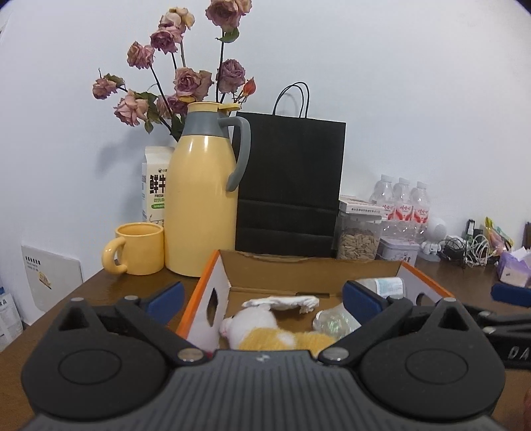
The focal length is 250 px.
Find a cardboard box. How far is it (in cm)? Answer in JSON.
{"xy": [235, 277], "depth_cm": 39.4}
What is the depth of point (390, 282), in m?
0.335
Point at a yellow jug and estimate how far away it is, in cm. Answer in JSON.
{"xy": [203, 175], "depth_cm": 39.9}
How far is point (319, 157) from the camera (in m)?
0.533
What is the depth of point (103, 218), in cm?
68.4
